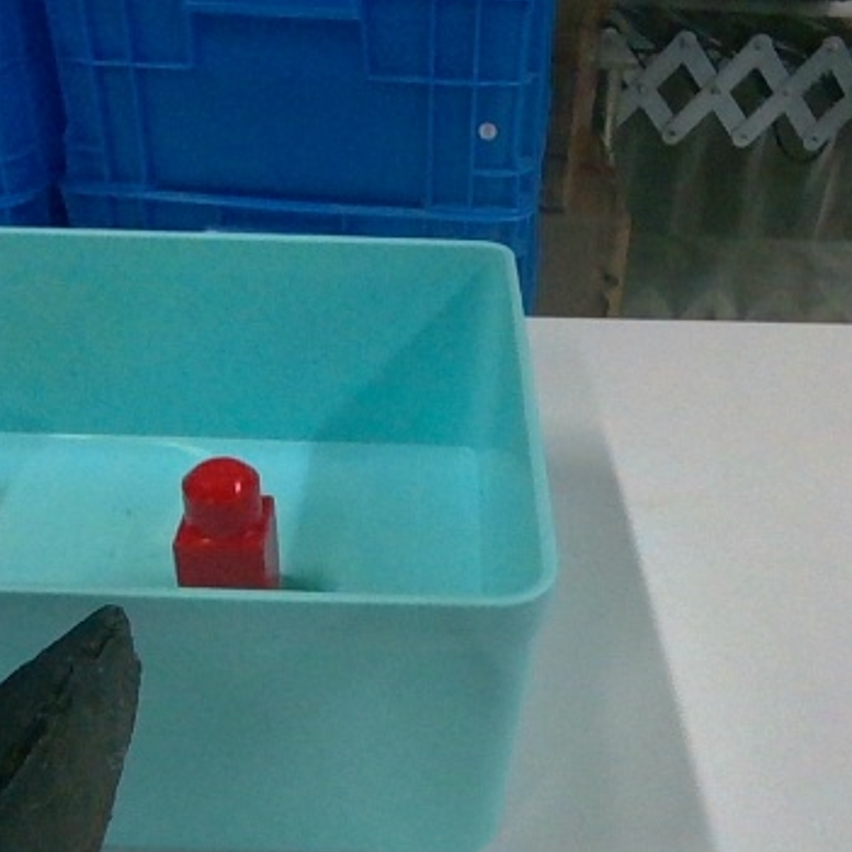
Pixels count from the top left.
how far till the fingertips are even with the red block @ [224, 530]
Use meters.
0.183 m
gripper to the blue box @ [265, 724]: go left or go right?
Left
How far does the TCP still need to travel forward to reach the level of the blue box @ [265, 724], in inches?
3.4 in
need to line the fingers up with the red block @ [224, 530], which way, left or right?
Left
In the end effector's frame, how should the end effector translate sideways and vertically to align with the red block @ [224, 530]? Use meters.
0.084 m left, 0.116 m down
